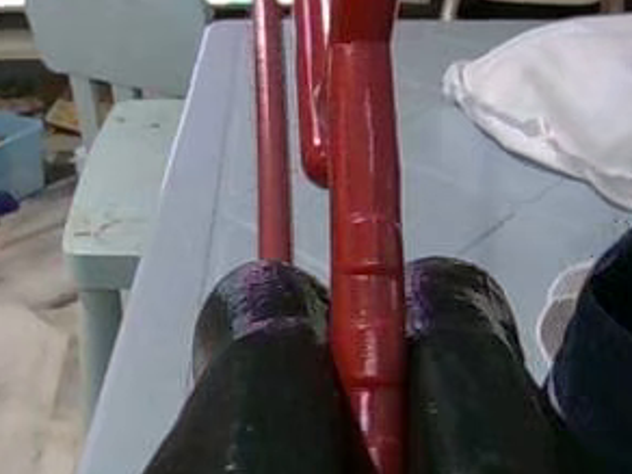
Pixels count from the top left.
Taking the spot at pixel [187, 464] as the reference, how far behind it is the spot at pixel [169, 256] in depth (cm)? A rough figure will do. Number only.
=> 28
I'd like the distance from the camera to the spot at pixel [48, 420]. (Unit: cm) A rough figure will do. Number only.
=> 134
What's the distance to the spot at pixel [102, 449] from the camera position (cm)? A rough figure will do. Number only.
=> 25
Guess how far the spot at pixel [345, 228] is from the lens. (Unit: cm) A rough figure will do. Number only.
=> 8
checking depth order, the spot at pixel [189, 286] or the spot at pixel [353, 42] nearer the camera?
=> spot at pixel [353, 42]
